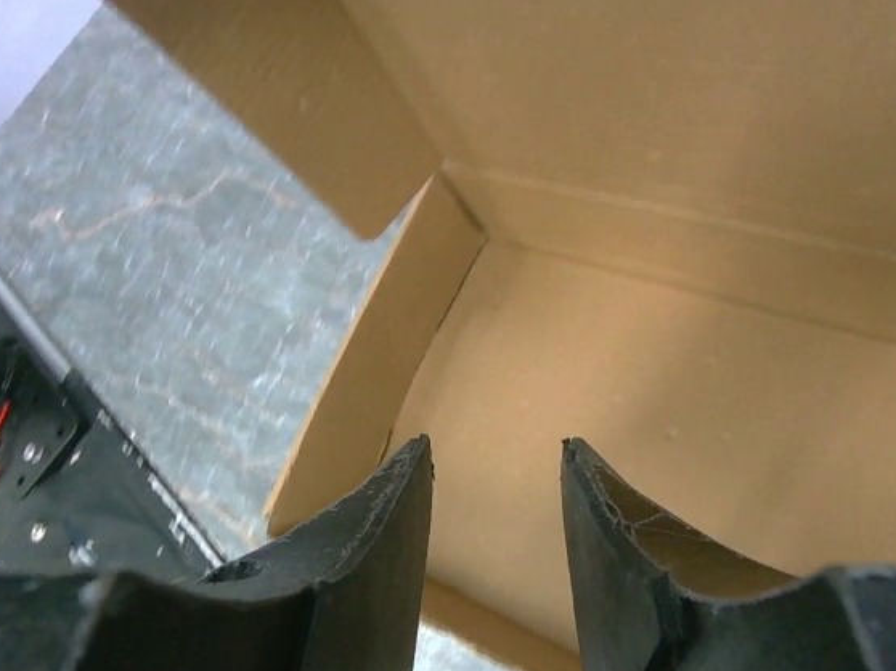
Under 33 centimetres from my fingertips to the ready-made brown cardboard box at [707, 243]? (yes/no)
yes
